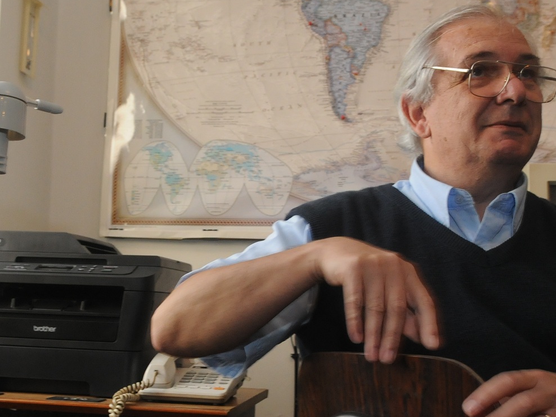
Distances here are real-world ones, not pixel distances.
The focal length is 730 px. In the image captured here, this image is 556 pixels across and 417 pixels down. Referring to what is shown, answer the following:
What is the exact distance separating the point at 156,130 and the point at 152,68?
0.22 meters

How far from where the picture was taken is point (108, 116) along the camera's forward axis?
97.2 inches

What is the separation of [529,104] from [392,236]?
0.36 metres

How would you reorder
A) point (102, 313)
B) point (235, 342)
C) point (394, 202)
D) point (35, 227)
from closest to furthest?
point (235, 342)
point (394, 202)
point (102, 313)
point (35, 227)

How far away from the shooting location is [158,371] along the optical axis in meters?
1.52

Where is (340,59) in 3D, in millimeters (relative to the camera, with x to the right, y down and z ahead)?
(201, -486, 2385)

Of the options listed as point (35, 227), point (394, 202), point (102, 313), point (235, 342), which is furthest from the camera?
point (35, 227)

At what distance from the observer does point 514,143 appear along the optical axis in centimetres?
128

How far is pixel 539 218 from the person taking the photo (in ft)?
4.31

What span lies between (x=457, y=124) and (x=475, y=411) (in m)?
0.70

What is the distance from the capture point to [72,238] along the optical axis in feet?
5.48

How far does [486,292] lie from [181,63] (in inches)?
62.1

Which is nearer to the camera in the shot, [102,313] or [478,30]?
[478,30]

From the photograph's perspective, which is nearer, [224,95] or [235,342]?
[235,342]

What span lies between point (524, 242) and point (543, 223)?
0.09 metres

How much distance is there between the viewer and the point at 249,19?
2440mm

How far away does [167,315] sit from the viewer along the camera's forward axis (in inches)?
40.1

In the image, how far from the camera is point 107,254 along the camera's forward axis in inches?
66.8

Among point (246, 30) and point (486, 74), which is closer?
point (486, 74)

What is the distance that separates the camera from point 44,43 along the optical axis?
7.90 feet

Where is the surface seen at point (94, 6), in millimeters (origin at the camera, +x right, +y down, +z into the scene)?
(-647, -711, 2524)

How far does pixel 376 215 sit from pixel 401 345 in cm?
45

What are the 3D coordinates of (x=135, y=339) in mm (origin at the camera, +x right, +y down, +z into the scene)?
(-317, 290, 1583)
